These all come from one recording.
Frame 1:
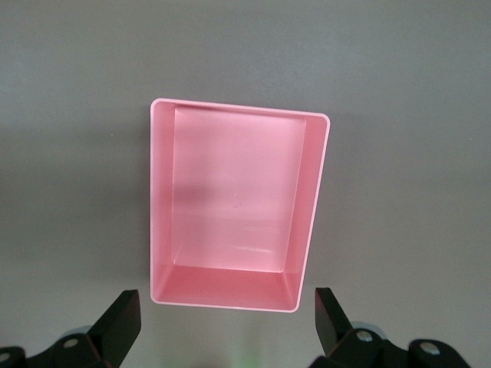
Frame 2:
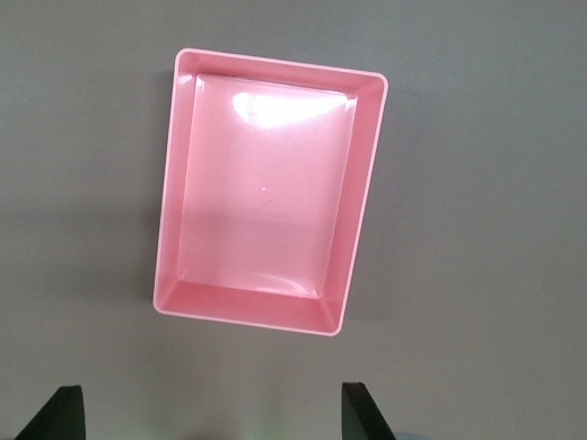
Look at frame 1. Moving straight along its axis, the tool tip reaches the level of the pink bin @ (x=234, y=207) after 37.4 centimetres.
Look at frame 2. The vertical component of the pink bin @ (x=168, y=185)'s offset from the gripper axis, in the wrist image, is 7.3 centimetres up.
